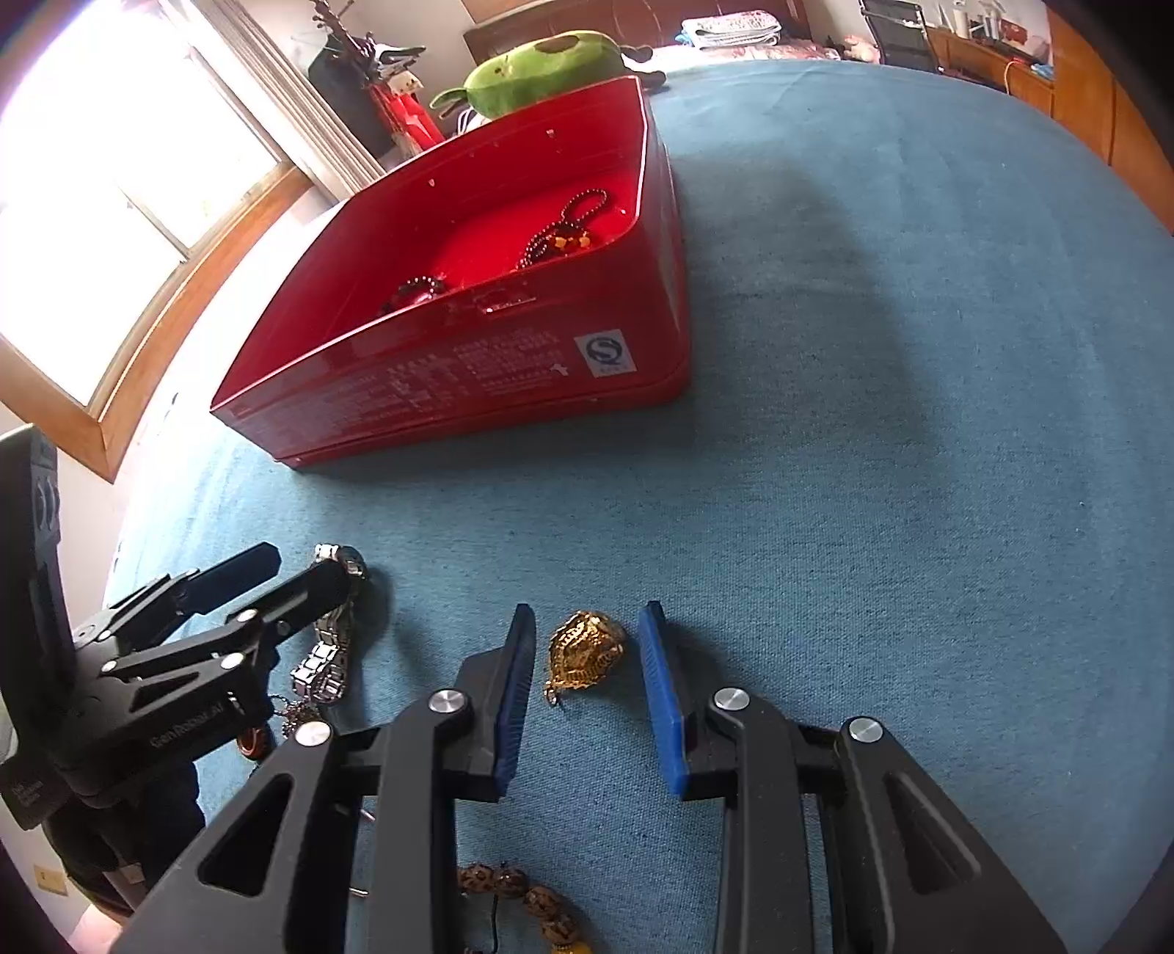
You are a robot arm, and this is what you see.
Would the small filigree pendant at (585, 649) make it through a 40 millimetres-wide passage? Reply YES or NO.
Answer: YES
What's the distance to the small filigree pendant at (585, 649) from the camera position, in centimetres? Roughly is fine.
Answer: Approximately 12 centimetres
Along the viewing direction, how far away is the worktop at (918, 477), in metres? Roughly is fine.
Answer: Approximately 0.11 metres
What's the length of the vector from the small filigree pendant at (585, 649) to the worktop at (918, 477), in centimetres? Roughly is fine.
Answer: Approximately 11 centimetres
